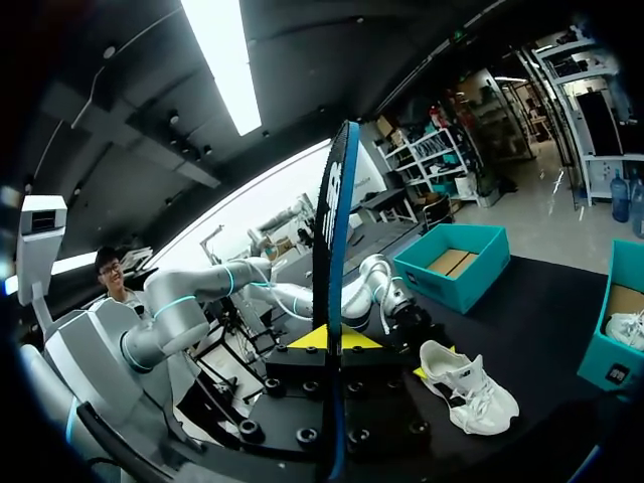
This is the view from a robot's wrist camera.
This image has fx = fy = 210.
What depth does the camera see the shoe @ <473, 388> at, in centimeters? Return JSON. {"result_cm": 25.6}
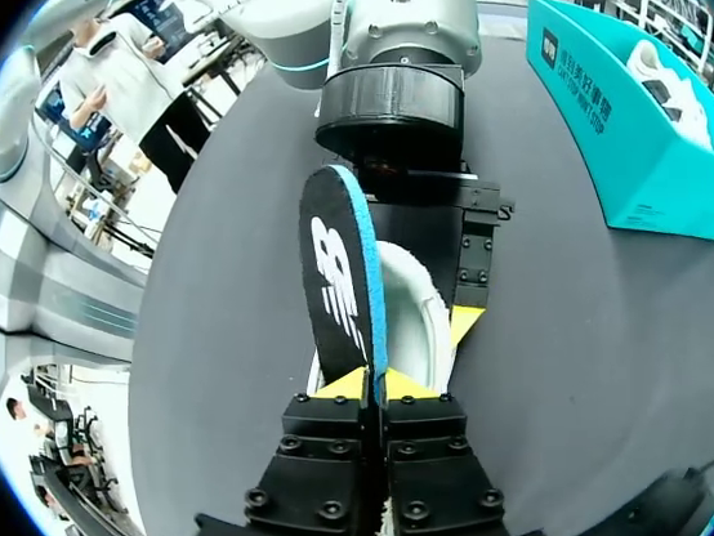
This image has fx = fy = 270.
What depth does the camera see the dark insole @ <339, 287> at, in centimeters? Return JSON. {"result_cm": 12.4}
